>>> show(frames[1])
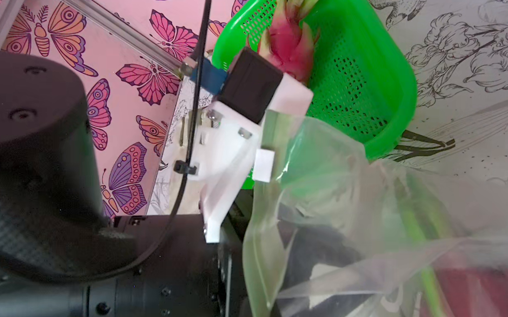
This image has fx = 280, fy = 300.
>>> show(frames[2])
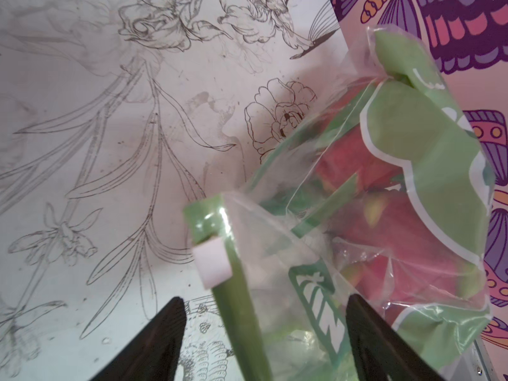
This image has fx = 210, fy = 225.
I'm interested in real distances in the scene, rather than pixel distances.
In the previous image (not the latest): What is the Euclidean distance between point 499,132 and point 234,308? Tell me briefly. Estimated: 33.8 centimetres.
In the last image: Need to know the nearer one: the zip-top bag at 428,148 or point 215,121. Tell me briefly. The zip-top bag at 428,148 is closest.
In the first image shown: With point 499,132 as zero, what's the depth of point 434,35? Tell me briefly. 7.7 centimetres more distance.
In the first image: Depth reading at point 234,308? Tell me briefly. About 11.6 centimetres.
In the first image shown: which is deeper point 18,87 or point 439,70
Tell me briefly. Point 439,70 is deeper.
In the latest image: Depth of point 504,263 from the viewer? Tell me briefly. It's about 25.2 centimetres away.
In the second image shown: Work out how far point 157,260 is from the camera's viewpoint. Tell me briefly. Point 157,260 sits about 16.0 centimetres away.
